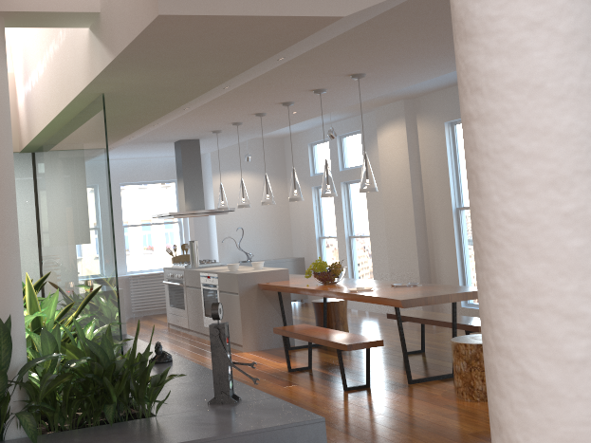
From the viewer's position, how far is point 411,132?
10380mm

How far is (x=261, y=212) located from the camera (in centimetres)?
1375

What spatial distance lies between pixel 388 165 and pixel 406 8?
235 inches

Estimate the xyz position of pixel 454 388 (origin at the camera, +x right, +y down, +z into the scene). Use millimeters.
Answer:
(1190, 1251, 6517)

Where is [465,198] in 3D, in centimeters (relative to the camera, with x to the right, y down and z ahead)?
(193, -27, 981)

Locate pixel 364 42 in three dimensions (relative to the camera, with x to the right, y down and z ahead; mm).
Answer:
(469, -1220, 5728)

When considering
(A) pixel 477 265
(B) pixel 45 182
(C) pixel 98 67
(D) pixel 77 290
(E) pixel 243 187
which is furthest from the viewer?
(E) pixel 243 187

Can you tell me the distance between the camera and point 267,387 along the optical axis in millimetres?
7009

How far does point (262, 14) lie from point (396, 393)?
369 centimetres

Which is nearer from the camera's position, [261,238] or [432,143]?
[432,143]

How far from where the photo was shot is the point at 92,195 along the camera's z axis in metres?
5.77

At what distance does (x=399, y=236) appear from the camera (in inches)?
421

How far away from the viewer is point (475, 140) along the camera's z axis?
0.62m

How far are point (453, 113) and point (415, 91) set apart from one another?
50 cm

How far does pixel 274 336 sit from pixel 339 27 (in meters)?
5.17

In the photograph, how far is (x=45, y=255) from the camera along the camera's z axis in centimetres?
819

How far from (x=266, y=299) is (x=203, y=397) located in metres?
4.15

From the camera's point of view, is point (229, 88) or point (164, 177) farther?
point (164, 177)

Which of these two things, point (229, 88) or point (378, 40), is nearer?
point (378, 40)

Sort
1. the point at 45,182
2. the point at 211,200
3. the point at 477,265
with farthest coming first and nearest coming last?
the point at 211,200, the point at 45,182, the point at 477,265

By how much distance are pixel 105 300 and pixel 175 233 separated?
27.0 ft

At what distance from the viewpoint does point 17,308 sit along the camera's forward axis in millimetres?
4314

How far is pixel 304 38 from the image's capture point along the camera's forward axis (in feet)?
13.8
